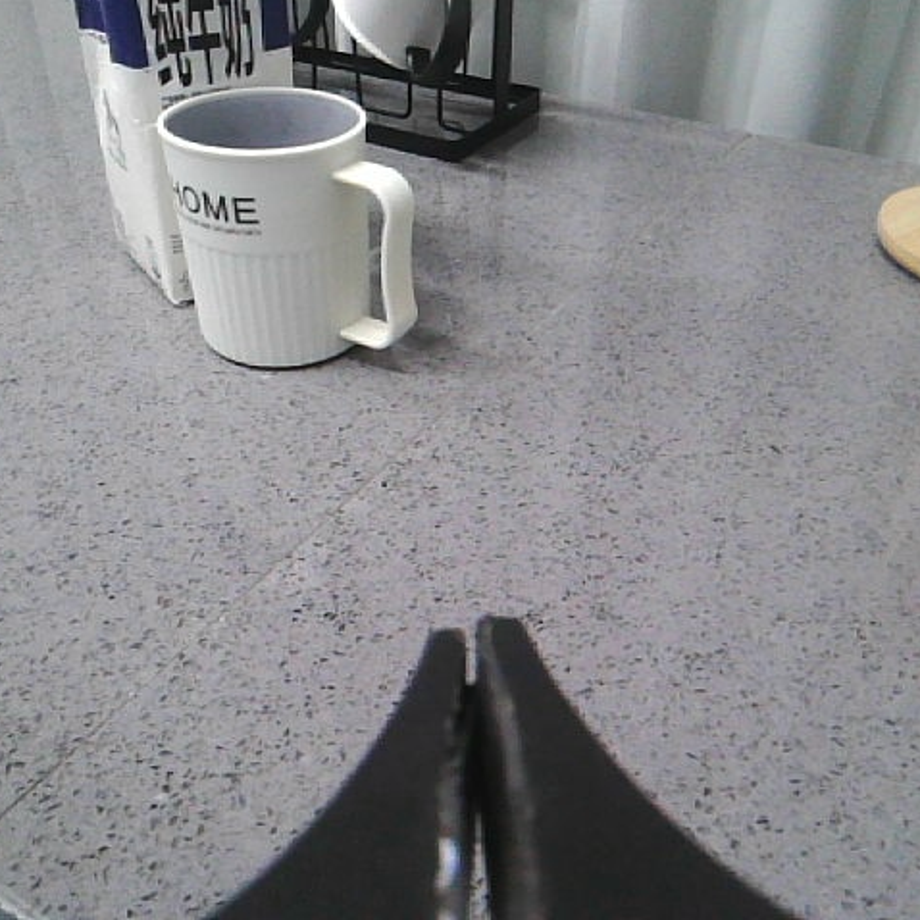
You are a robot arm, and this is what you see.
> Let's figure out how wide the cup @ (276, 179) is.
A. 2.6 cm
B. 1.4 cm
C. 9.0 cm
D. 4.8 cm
C
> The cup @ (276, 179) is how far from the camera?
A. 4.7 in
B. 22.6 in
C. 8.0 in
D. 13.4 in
D
